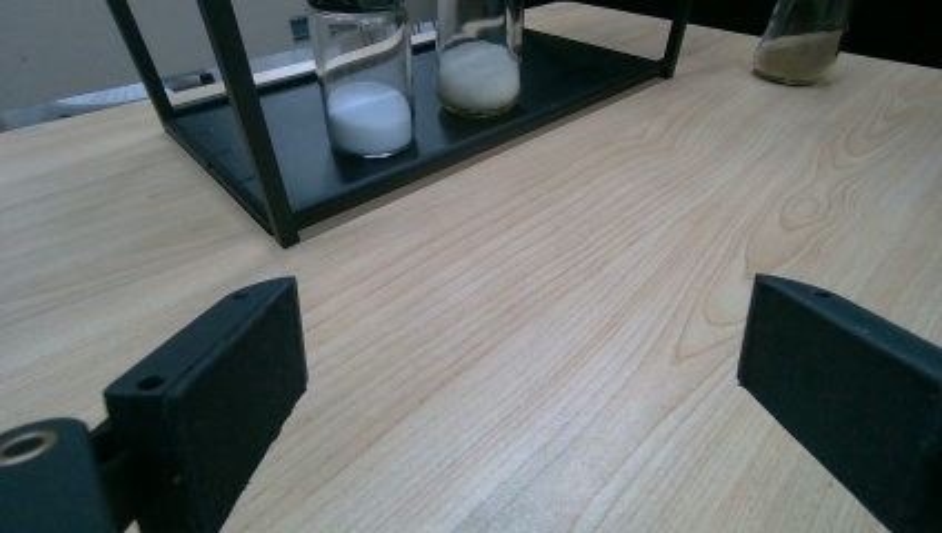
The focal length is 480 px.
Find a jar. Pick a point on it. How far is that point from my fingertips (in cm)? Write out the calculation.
Where the fingertips would meet: at (512, 299), depth ≈ 11.4 cm
Jar: at (361, 34), depth ≈ 25.8 cm
Ahead = object depth - fingertip depth = 25.8 - 11.4 = 14.4 cm
Right of the fingertips ≈ -6.9 cm
Down from the fingertips ≈ -13.2 cm
Distance = sqrt(ahead^2 + right^2 + down^2) = sqrt(14.4^2 + (-6.9)^2 + (-13.2)^2) = 20.7 cm
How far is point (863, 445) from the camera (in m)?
0.069
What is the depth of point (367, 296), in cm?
22.2
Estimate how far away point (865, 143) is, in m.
0.352
